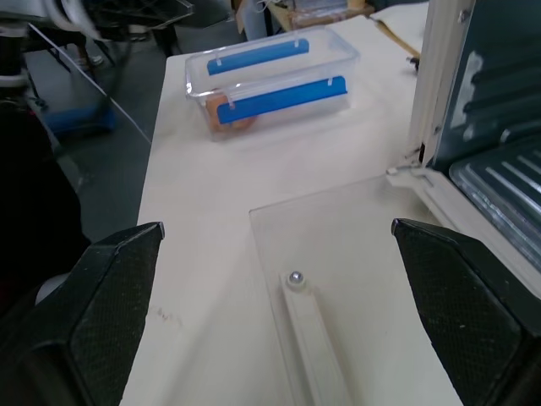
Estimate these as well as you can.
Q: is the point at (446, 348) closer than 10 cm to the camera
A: Yes
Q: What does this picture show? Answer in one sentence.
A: A gripper with two dark fingers is over a white table, facing an open appliance door with a pale handle, with a clear plastic container farther back.
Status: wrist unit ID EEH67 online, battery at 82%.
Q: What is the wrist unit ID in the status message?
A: The unit ID is EEH67.
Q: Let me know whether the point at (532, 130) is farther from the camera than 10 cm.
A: Yes
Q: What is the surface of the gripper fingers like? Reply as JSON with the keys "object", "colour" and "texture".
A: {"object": "gripper fingers", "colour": "black", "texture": "fine mesh-like texture"}
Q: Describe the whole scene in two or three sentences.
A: Two black gripper fingers reach in from the bottom corners over a white tabletop. Between them is the lowered door of a white appliance with a dark interior on the right, and a clear plastic box with blue clips sits farther back on the table. The background on the left is dim, with a grey floor and some blurry equipment.
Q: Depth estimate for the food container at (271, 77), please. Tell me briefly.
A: The estimated depth of the food container at (271, 77) from the camera is 36.2 cm.
